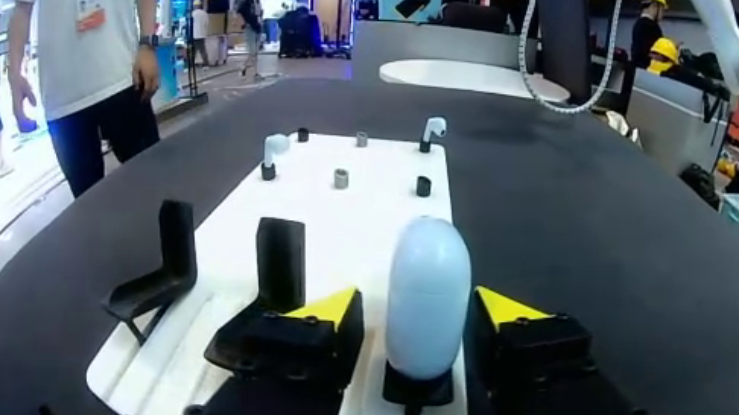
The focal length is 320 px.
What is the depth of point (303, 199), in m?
0.21
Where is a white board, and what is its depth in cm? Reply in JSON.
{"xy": [355, 201], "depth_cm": 21.0}
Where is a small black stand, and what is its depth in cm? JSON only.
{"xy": [417, 389], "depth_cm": 7.9}
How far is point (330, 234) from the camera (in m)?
0.17
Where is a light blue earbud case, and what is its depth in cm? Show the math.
Position in the image: (429, 272)
Edges: (386, 295), (467, 302)
Apparent span = √((467 − 386)² + (302 − 295)²) = 81 px
Physical span ≈ 2.2 cm
Distance from the camera = focal length × physical span / apparent span = 320 × 2.2 / 81 = 8.7 cm
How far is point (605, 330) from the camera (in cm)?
12.3
